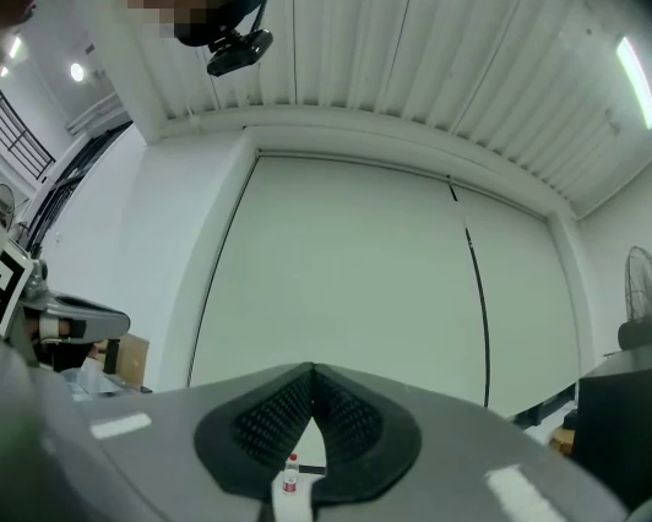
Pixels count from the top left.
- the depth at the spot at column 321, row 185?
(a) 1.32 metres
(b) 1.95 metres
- a
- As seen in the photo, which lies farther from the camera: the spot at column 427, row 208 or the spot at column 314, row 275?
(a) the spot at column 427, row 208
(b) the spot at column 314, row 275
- a
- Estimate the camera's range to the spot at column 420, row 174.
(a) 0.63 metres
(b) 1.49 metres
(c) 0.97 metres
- b
